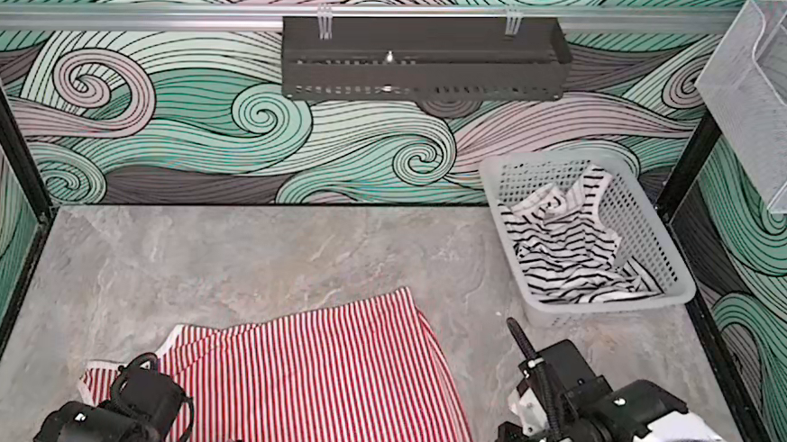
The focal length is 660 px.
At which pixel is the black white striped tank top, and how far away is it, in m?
(567, 251), 1.133 m
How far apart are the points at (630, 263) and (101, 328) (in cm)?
88.0
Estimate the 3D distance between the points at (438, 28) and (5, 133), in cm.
73.3
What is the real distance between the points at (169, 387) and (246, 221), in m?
0.58
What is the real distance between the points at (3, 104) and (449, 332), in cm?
81.9
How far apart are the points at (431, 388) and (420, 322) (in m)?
0.12
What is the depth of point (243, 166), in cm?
121.0
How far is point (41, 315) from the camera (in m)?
1.08
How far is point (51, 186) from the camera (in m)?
1.24
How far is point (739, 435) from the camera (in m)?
0.95
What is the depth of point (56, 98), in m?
1.10
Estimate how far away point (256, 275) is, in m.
1.14
